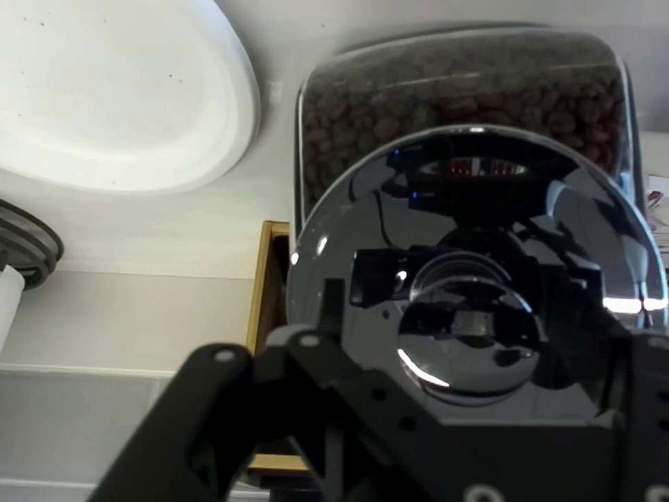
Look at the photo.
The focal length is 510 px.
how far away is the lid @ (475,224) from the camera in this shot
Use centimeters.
17.8
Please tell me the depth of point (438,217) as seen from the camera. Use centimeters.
18.0
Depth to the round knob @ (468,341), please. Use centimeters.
17.4
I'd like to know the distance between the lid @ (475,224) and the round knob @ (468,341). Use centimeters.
4.1
